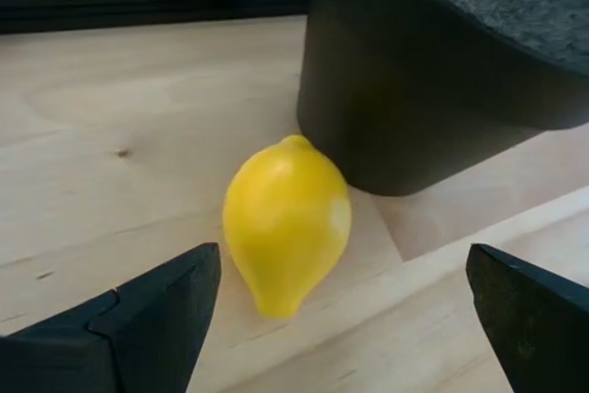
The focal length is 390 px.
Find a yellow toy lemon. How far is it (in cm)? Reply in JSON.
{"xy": [287, 201], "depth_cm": 12.8}
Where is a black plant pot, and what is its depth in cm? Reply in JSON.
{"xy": [426, 93], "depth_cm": 11.0}
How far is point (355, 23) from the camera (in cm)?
10.8
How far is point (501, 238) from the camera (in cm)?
19.4
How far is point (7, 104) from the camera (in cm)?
15.7
